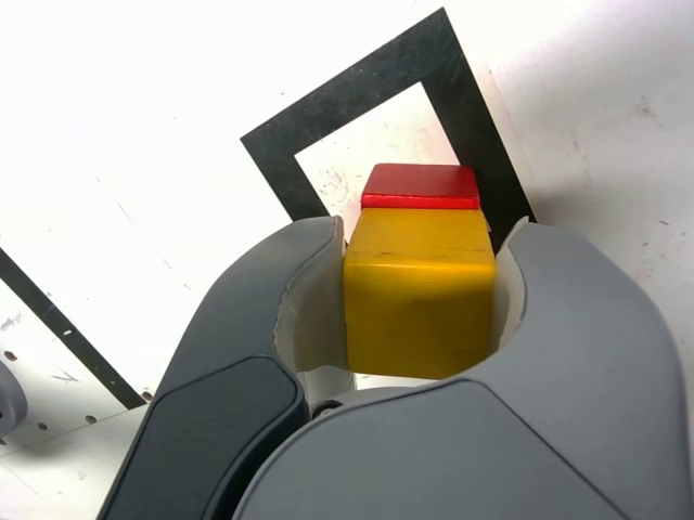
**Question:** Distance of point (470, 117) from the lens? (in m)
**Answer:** I'd say 0.167m.

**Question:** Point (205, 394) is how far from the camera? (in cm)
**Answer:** Roughly 7.0cm.

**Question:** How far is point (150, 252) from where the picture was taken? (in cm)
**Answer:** That's 22.7cm.

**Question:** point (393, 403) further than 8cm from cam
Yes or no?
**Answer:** No

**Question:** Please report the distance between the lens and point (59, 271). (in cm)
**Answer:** Looks like 24.6cm.

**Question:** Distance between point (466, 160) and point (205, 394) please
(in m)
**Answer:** Straight line: 0.143m.

